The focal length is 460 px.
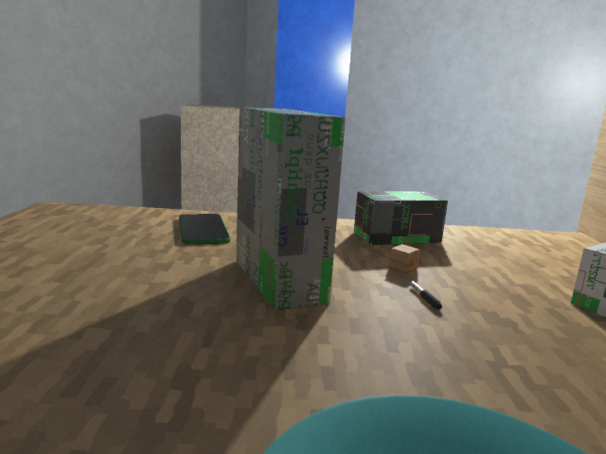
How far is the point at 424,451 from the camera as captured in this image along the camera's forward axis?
29.4cm

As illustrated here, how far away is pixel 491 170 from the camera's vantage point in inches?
102.25

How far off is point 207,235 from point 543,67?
90.42 inches

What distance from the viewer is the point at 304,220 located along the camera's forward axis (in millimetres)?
471

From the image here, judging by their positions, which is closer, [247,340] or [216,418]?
[216,418]

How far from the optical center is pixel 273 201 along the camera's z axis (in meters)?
0.475

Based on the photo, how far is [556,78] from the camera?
2.329 m

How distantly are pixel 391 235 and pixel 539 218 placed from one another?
2.095 meters

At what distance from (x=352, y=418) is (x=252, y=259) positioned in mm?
278

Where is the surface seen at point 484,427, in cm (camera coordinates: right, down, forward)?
(12.0, 13.3, 30.8)

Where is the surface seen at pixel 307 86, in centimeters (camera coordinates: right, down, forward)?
(1.9, -63.9, 210.9)

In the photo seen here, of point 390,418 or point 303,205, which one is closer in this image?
point 390,418

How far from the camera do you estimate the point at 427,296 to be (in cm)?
52.9

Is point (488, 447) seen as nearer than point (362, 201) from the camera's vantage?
Yes

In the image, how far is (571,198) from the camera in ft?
7.828

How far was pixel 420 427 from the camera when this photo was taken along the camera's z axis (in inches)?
12.15

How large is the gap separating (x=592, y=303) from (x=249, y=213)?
1.344ft
